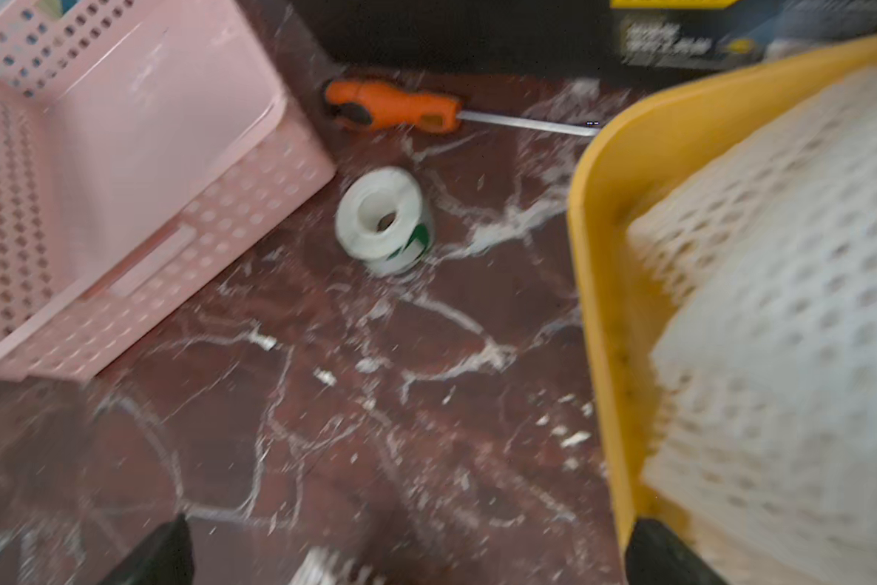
Figure out the distance from the fingertips to the pink basket at column 134, row 145. Answer in a sentence.
The pink basket at column 134, row 145 is 0.447 m away.
does the gripper's pointing line pass within 0.05 m of the tape roll at column 381, row 219
yep
What left/right and up/down correction puts the orange-handled screwdriver at column 370, row 105 dead ahead of the jaws? Answer in a sentence.
Move 0.025 m left and 0.027 m up.
Distance the end effector must still advance to come level with the orange-handled screwdriver at column 370, row 105? Tell me briefly.
0.268 m.
